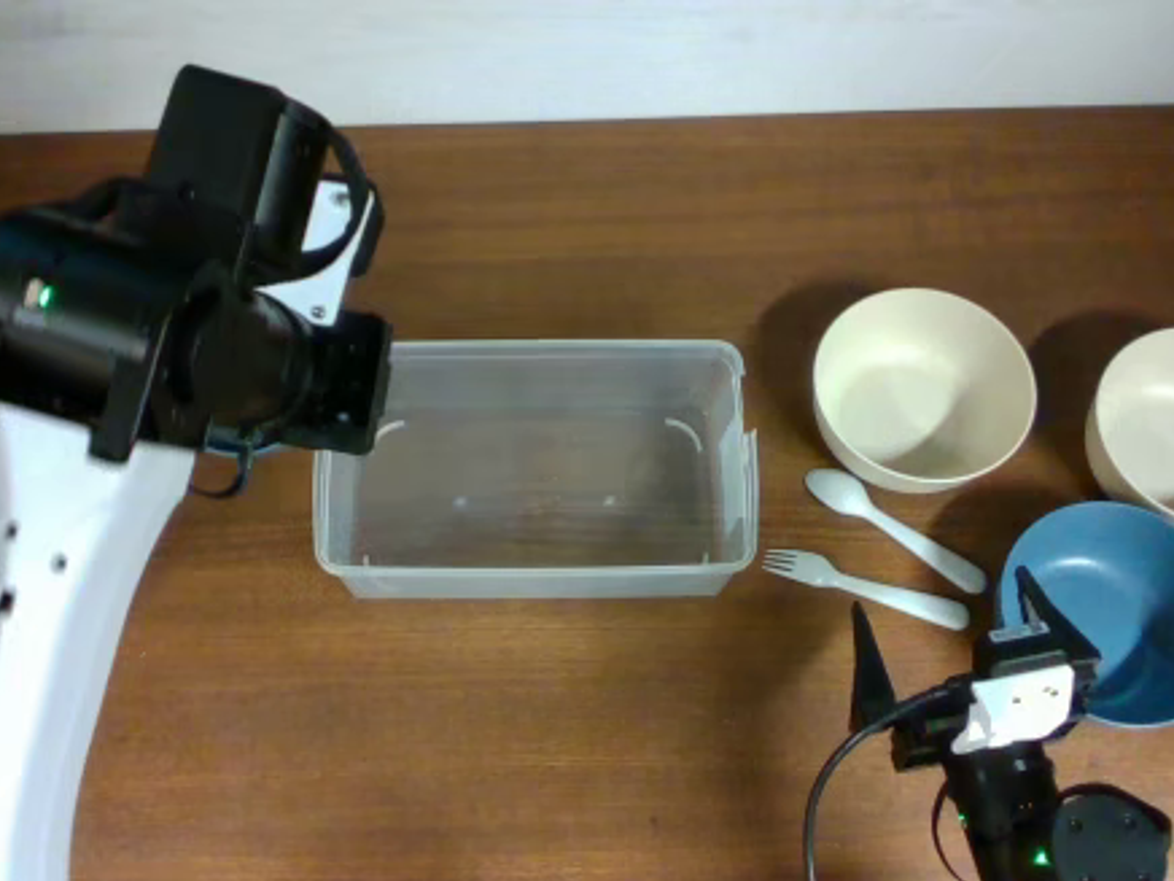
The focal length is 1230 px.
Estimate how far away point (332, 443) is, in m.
0.565
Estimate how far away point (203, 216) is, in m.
0.446
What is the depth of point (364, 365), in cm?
56.4
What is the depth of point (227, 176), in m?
0.445
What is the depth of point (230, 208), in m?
0.445
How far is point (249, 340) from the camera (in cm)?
43.6
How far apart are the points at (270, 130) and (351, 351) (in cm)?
12.7
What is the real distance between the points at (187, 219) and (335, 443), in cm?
14.5
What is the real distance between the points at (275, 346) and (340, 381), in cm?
6.9
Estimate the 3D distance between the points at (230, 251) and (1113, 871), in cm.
49.7
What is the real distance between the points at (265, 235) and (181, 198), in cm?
3.5
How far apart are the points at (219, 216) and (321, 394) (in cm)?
13.4
